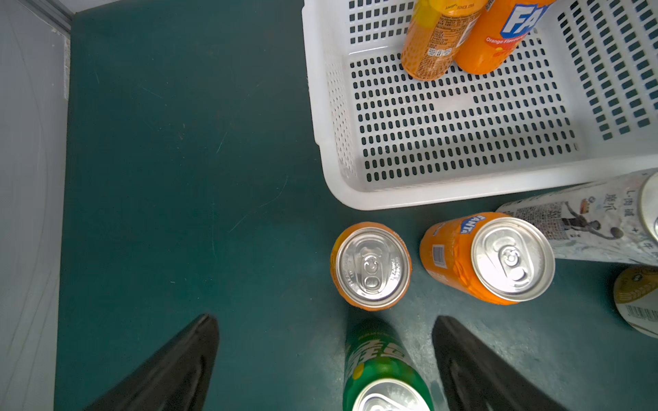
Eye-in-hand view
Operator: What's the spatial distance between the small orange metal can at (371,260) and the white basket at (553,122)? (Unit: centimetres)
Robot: roughly 29.4 cm
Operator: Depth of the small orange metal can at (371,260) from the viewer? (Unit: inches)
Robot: roughly 6.8 in
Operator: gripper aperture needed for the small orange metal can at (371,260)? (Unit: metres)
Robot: roughly 0.059 m
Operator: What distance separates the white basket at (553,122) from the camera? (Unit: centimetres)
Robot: roughly 27.7 cm
